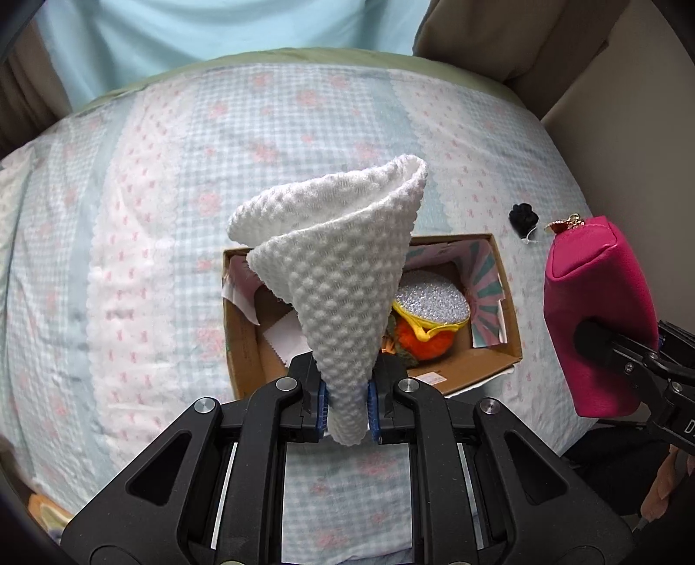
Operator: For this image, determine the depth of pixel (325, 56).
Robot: about 494mm
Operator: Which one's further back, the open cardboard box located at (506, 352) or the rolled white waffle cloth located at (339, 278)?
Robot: the open cardboard box
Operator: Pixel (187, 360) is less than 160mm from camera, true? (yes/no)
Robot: no
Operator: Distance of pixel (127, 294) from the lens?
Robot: about 289mm
